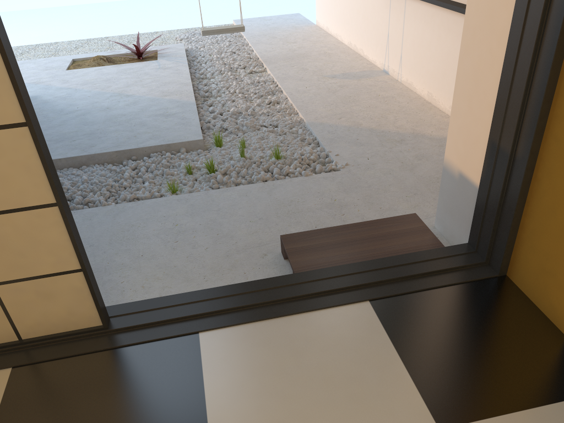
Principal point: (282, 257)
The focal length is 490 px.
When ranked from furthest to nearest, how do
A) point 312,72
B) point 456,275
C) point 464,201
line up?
point 312,72, point 464,201, point 456,275

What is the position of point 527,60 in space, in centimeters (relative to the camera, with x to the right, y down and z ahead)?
(80, -64, 157)

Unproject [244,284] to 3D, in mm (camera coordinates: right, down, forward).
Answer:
(-156, 112, 2014)

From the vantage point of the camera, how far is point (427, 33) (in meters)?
3.91

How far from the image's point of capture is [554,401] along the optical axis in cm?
147

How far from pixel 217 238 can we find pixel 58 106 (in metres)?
2.78

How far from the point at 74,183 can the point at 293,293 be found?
2.00 metres

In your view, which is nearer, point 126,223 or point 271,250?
point 271,250

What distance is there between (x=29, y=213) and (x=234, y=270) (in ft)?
3.28

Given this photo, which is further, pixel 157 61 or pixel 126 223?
pixel 157 61

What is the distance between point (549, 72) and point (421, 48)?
2818mm

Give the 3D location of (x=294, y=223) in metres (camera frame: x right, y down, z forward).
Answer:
(0.07, -0.18, 2.64)

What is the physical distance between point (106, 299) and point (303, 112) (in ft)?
8.26

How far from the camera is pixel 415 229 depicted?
7.67ft

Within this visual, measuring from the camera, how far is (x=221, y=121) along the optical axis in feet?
12.9

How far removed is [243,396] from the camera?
1.56 meters

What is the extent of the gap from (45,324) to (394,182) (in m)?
2.06

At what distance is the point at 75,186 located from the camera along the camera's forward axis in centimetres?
319

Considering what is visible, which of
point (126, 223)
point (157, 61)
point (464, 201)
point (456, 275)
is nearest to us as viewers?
point (456, 275)

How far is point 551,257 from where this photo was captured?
1.69 metres

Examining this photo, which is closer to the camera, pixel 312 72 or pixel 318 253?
pixel 318 253

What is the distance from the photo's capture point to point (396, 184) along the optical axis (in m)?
2.93

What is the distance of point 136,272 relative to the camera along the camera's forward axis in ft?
7.76
